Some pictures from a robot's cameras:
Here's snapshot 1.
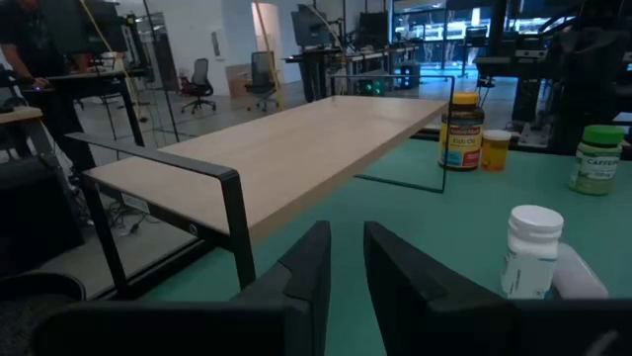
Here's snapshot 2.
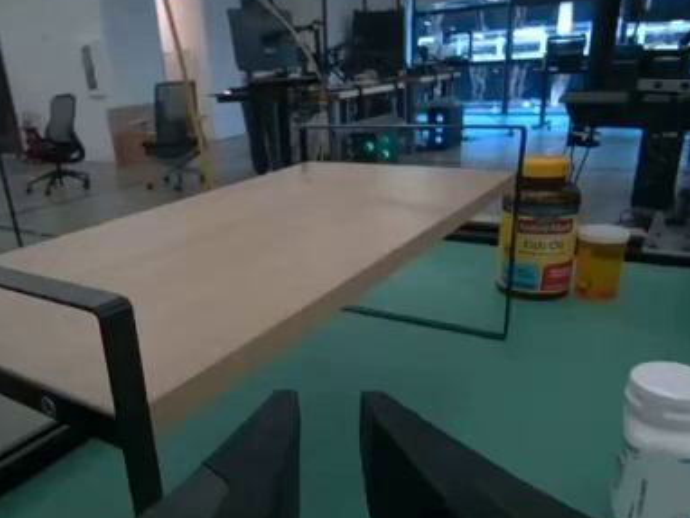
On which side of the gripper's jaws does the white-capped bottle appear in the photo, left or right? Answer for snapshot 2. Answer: right
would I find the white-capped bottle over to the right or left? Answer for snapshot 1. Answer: right
